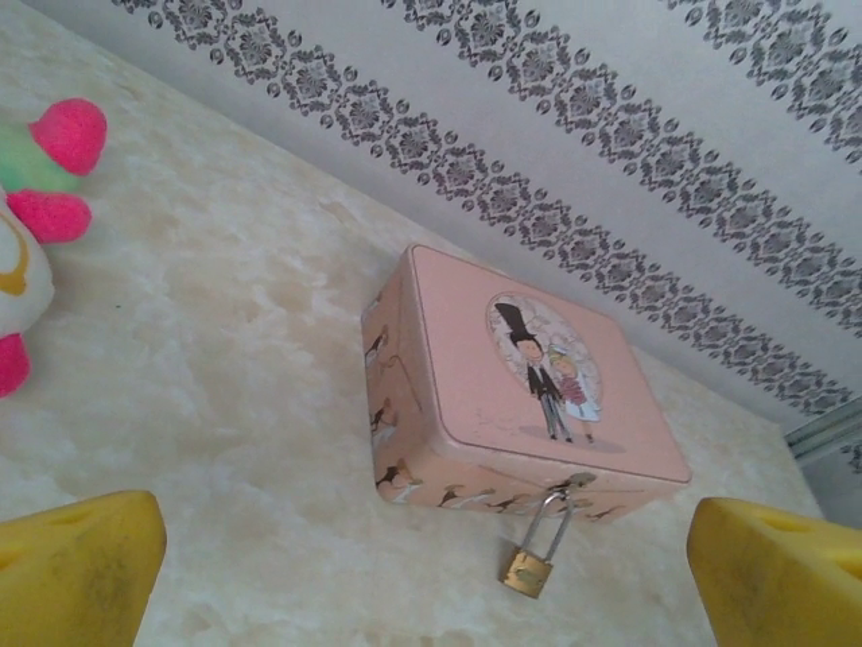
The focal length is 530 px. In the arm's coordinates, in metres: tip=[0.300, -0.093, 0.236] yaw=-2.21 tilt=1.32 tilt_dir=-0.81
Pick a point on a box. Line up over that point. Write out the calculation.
Box: at (525, 391)
Spot straight below the gripper: below the picture
Error right in the picture ~ 0.169 m
Error up in the picture ~ 0.197 m
Picture right, in the arm's axes = (cos(yaw), sin(yaw)) = (cos(-2.21), sin(-2.21)) = (-0.597, -0.803)
Picture up, in the arm's axes = (-sin(yaw), cos(yaw)) = (0.803, -0.597)
Move = error right * picture right + error up * picture up = 0.169 * (-0.597, -0.803) + 0.197 * (0.803, -0.597) = (0.057, -0.253) m
Target = tip + move = (0.300, -0.093) + (0.057, -0.253) = (0.357, -0.346) m
Distance to move = sqrt(0.057**2 + (-0.253)**2) = 0.259 m
Lined up to begin with (within 0.02 m)? 0.259 >= 0.02, so no
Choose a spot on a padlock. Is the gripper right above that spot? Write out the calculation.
Padlock: at (528, 566)
Spot straight below the gripper: below the picture
Error right in the picture ~ 0.213 m
Error up in the picture ~ 0.107 m
Picture right, in the arm's axes = (cos(yaw), sin(yaw)) = (cos(-2.21), sin(-2.21)) = (-0.597, -0.803)
Picture up, in the arm's axes = (-sin(yaw), cos(yaw)) = (0.803, -0.597)
Move = error right * picture right + error up * picture up = 0.213 * (-0.597, -0.803) + 0.107 * (0.803, -0.597) = (-0.041, -0.235) m
Target = tip + move = (0.300, -0.093) + (-0.041, -0.235) = (0.259, -0.328) m
Distance to move = sqrt((-0.041)**2 + (-0.235)**2) = 0.239 m
Lined up (within 0.02 m)? 0.239 >= 0.02, so no
